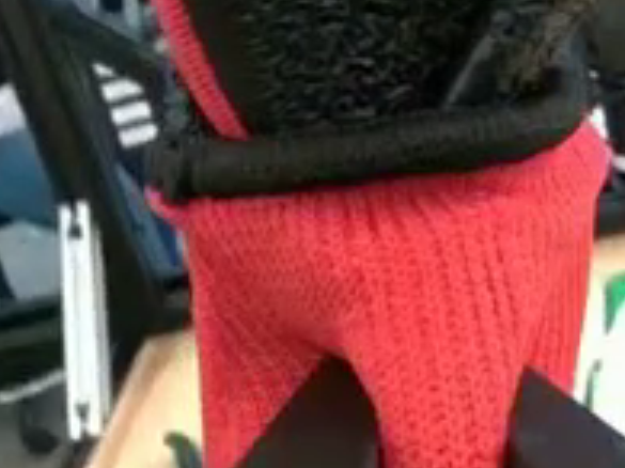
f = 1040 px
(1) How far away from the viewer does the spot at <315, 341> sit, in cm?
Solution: 9.5
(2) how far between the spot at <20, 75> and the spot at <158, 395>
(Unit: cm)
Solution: 21.4
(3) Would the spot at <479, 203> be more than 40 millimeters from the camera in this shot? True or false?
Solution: True.
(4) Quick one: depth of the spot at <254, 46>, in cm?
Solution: 9.1
